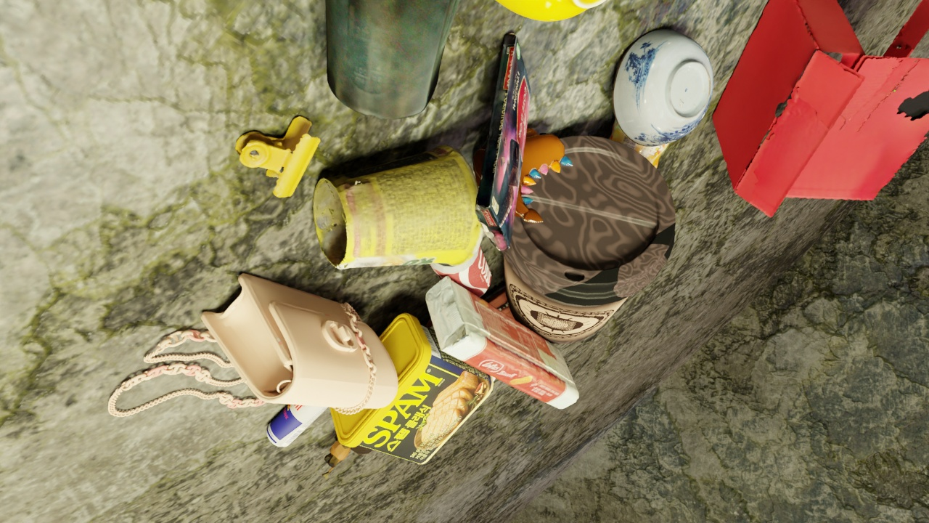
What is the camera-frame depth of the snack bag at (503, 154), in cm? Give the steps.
Edges: (517, 37), (492, 240)
Real size parallel to the image plane ~ 16.0 cm
Apparent size = sqrt((517 - 492)**2 + (240 - 37)**2) = 205 px
Focal length ~ 670 px
Distance from the camera = focal length * real size / apparent size = 670 * 16.0 / 205 = 52.3 cm
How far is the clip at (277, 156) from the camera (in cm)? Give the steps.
Edges: (302, 116), (252, 168)
Real size parallel to the image plane ~ 4.8 cm
Apparent size = sqrt((302 - 252)**2 + (168 - 116)**2) = 72 px
Distance from the camera = focal length * real size / apparent size = 670 * 4.8 / 72 = 44.7 cm
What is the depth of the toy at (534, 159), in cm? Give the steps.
Edges: (529, 129), (529, 222)
Real size parallel to the image plane ~ 8.4 cm
Apparent size = 222 - 129 = 93 px
Distance from the camera = focal length * real size / apparent size = 670 * 8.4 / 93 = 60.5 cm
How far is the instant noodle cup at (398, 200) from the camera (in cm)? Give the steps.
Edges: (312, 208), (475, 208)
Real size parallel to the image plane ~ 12.8 cm
Apparent size = 475 - 312 = 163 px
Distance from the camera = focal length * real size / apparent size = 670 * 12.8 / 163 = 52.6 cm
